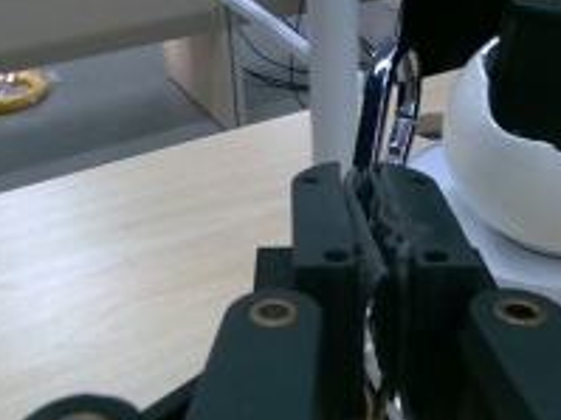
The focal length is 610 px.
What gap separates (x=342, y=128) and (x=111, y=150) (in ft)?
4.948

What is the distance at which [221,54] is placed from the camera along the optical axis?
157.2cm

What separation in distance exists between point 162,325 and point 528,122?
0.680ft

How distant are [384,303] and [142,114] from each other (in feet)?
5.909

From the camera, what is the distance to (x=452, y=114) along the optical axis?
1.022 feet

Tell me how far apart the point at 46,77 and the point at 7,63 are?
717 mm

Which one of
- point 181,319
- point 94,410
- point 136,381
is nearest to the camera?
point 94,410

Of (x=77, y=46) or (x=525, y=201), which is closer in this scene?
(x=525, y=201)

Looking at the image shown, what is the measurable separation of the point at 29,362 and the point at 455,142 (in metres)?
0.231

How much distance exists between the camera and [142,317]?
31.3 cm

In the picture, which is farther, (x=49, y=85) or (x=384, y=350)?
(x=49, y=85)

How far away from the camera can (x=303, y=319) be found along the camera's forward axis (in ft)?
0.232

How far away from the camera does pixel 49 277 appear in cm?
33.7

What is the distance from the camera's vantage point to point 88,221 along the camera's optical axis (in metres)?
0.379

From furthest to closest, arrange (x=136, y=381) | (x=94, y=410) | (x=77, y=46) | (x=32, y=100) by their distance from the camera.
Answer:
1. (x=32, y=100)
2. (x=77, y=46)
3. (x=136, y=381)
4. (x=94, y=410)

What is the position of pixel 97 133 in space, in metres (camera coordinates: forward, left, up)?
(1.750, 0.517, 0.217)

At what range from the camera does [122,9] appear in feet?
4.428

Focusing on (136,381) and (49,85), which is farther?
(49,85)

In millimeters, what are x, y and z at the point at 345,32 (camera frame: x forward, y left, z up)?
(222, -24, 66)

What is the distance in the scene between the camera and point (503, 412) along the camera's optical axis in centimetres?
6.3

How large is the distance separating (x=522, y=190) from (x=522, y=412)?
0.240 meters

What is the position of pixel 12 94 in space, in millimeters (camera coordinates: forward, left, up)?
(1847, 798, 347)

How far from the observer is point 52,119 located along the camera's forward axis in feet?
5.964
